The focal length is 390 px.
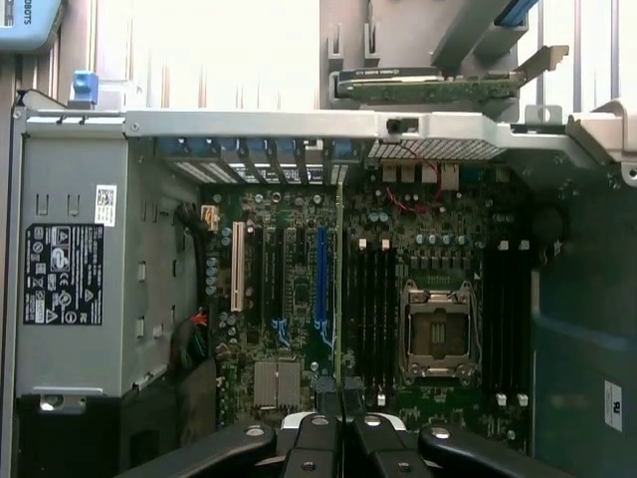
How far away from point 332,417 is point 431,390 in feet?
1.047

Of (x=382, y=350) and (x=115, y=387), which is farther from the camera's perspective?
(x=382, y=350)

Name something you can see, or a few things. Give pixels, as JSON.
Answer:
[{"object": "ram", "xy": [341, 269]}]

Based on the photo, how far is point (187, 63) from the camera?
40.9 cm

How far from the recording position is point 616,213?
276 millimetres

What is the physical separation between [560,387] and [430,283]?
0.142 meters

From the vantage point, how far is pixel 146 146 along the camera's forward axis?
0.892ft

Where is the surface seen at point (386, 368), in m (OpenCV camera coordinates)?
(0.068, 0.123, 0.384)

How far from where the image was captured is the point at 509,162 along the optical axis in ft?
1.114

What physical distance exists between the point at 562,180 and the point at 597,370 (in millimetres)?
147

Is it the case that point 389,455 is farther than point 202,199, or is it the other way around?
point 202,199

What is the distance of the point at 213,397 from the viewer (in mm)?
357

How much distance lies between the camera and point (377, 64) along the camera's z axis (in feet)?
1.295

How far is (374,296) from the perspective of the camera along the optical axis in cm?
38.7

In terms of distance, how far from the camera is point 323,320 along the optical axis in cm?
38.0

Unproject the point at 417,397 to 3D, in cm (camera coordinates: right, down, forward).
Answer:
(9.9, 15.2, 38.6)

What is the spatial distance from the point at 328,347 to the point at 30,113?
0.994ft

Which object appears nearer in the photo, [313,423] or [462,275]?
[313,423]
